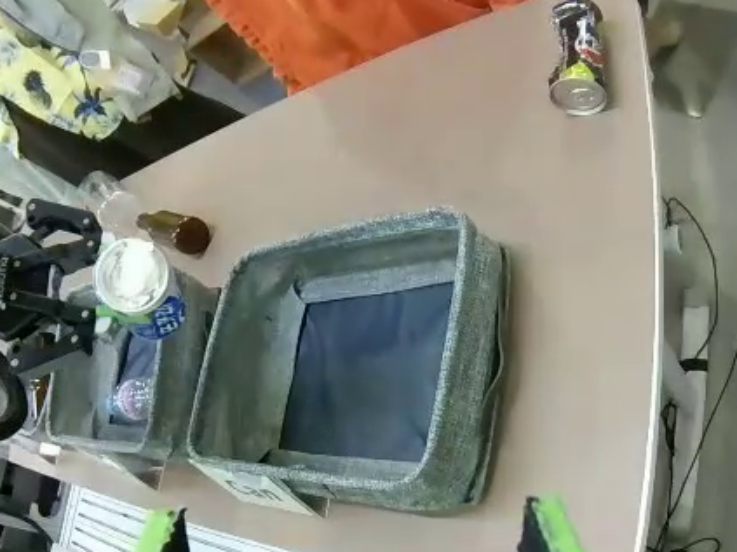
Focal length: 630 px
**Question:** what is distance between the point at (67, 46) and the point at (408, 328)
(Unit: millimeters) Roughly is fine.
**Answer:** 1033 mm

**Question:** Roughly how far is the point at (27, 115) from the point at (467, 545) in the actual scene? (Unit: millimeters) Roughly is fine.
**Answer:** 1271 mm

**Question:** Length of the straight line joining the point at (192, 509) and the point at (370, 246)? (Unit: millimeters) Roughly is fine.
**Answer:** 366 mm

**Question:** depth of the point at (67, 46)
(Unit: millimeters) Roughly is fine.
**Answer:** 1150 mm

